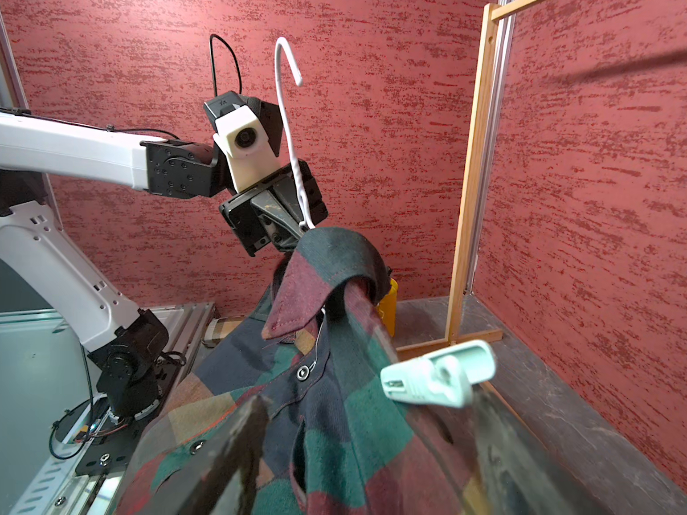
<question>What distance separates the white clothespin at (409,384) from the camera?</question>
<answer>about 119 millimetres</answer>
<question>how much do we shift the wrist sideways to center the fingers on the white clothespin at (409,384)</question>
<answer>16 millimetres to the right</answer>
